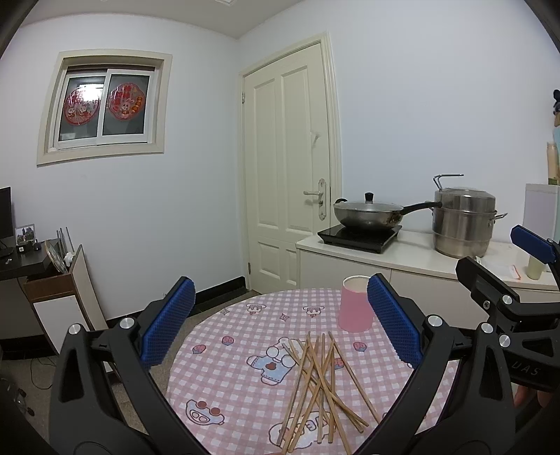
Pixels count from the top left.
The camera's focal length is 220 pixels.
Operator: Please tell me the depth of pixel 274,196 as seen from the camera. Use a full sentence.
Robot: Pixel 274,196 sits 1.583 m from the camera.
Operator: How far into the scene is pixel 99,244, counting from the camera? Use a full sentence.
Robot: In this image, the depth of pixel 99,244 is roughly 1.066 m.
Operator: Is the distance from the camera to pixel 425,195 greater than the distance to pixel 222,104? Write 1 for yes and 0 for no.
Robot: 0
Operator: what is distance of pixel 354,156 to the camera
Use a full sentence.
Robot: Seen from the camera, pixel 354,156 lies at a depth of 1.122 m.
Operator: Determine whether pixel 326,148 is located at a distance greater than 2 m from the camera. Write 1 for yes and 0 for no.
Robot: 0
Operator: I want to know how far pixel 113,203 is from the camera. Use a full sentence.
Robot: The distance from the camera to pixel 113,203 is 1.137 m.
